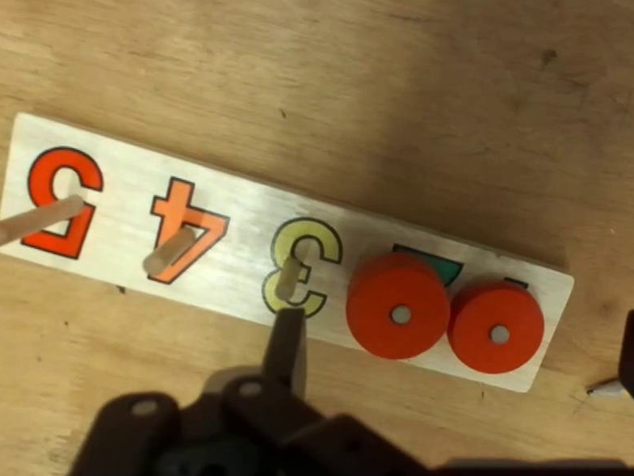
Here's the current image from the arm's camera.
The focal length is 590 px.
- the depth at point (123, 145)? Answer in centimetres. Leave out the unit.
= 21.8
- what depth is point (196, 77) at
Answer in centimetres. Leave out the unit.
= 21.8
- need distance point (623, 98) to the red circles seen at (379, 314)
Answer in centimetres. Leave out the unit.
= 12.1
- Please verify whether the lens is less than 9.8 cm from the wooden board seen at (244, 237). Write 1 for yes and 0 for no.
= 0
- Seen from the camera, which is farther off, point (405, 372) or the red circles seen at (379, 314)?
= point (405, 372)
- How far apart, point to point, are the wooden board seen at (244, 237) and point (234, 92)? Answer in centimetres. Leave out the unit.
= 5.3
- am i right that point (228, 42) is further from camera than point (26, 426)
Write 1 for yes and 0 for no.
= 0
